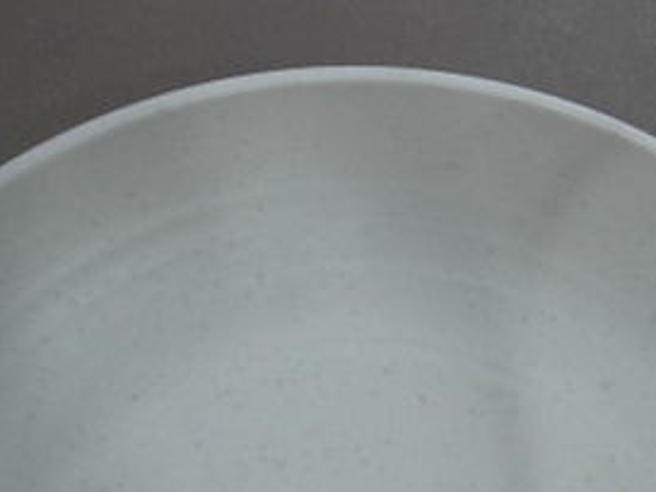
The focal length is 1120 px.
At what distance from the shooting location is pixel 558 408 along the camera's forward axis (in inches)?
7.56

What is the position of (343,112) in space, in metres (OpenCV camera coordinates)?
(0.003, -0.022, 0.184)

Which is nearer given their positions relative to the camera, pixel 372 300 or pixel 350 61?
pixel 372 300

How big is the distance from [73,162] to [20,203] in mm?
10

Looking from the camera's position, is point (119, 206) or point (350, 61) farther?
point (350, 61)

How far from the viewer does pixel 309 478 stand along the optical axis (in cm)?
18.8

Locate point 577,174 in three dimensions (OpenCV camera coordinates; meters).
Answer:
(0.042, -0.012, 0.187)

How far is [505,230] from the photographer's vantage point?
0.193 metres

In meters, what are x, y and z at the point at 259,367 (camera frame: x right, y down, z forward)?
(-0.012, 0.021, 0.191)

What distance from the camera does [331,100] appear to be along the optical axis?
0.183m

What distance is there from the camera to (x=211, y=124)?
182mm

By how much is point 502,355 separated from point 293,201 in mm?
45

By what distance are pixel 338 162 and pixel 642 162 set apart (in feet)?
0.165

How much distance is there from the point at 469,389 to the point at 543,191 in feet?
0.119

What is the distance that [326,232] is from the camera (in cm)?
19.2

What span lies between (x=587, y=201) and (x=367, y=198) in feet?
0.122

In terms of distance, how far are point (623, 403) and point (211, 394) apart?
0.233 feet

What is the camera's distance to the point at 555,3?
8.76 inches

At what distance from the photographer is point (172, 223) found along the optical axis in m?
0.186

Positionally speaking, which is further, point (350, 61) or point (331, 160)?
point (350, 61)

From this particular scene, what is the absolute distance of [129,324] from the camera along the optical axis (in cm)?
18.7
